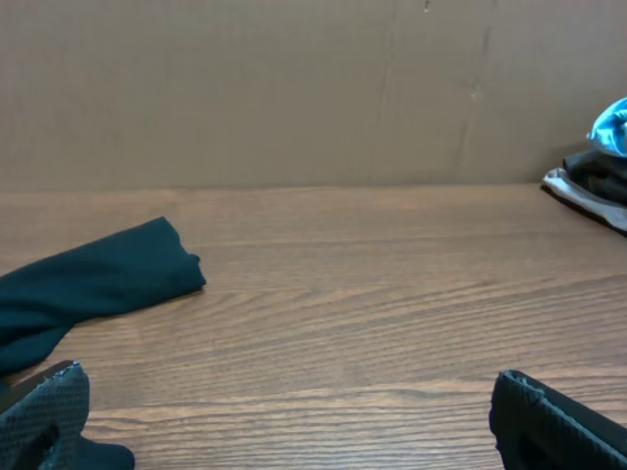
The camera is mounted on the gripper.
- Checking: how far is the cardboard wall seen at (x=264, y=90) from my camera right now?
A: 1.09 m B: 0.15 m C: 0.56 m D: 0.29 m
- C
- How far is it from the cardboard wall seen at (x=264, y=90) over to the point at (x=0, y=221)?
A: 0.37 m B: 2.02 m C: 1.14 m D: 0.65 m
- A
- Please report the distance between the lens and the point at (x=162, y=324).
A: 0.57 m B: 0.23 m C: 0.36 m
- C
- does the camera sit more than 0.23 m from the point at (x=0, y=221)
A: No B: Yes
- B
- Find the depth of the point at (x=402, y=149).
A: 1.41 m B: 0.65 m
- B
